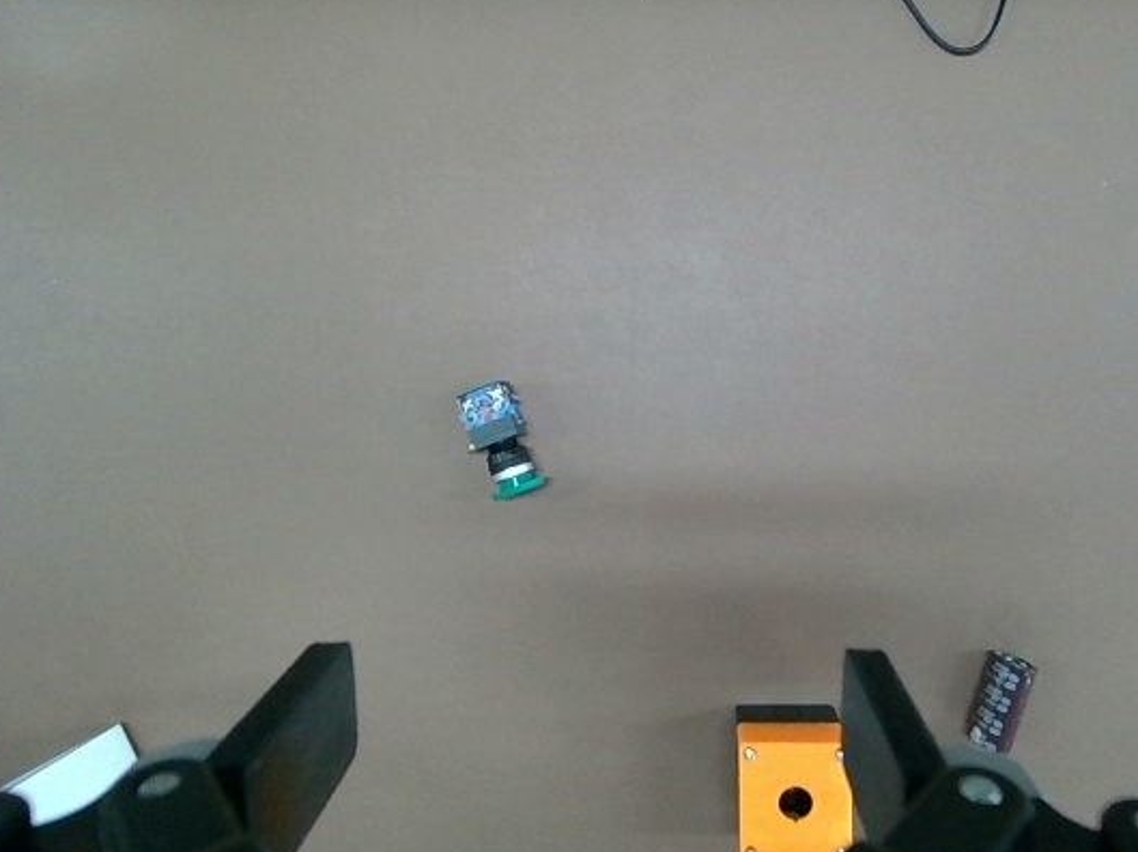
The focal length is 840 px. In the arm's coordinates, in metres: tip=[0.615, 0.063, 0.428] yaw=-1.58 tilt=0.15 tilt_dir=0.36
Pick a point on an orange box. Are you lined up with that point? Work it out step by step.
Orange box: at (792, 777)
Going straight down, the gripper lands at: (675, 466)
Gap right in the image ≈ 0.074 m
Gap up in the image ≈ -0.195 m
Image right, in the arm's axes = (cos(yaw), sin(yaw)) = (cos(-1.58), sin(-1.58)) = (-0.009, -1.000)
Image up, in the arm's axes = (-sin(yaw), cos(yaw)) = (1.000, -0.009)
Move = gap right * image right + gap up * image up = 0.074 * (-0.009, -1.000) + (-0.195) * (1.000, -0.009) = (-0.196, -0.072) m
New position = tip + move = (0.615, 0.063) + (-0.196, -0.072) = (0.419, -0.009) m
Distance to move = sqrt((-0.196)^2 + (-0.072)^2) = 0.209 m
Lined up (within 0.02 m)? 0.209 >= 0.02, so no
